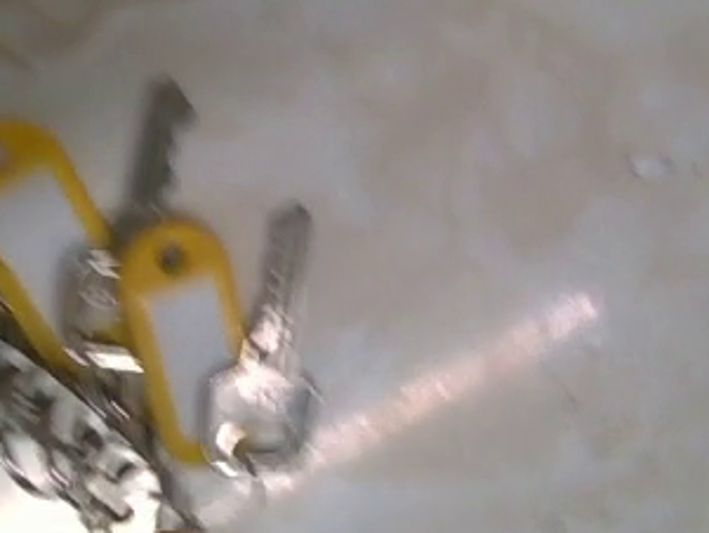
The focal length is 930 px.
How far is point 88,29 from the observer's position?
16.3cm

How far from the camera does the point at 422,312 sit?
0.195 metres

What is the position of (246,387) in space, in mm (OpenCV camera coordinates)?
(-22, 24, 185)

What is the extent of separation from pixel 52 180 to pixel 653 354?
13.9 cm

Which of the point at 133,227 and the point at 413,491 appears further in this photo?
the point at 413,491

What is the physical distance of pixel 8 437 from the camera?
17.1 centimetres

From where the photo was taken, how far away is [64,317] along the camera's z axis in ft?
0.559

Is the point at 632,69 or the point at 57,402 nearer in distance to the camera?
the point at 57,402

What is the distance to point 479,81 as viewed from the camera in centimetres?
19.0

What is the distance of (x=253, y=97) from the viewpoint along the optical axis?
0.175 meters

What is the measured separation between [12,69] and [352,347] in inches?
3.32

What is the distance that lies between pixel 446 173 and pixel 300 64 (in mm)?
38

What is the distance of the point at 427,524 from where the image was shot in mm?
204

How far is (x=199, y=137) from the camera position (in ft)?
0.569

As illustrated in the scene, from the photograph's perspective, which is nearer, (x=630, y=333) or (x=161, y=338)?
(x=161, y=338)

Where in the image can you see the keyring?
(27,232)

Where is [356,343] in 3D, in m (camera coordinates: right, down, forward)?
(0.000, 0.016, 0.191)

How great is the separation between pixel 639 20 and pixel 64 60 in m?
0.121
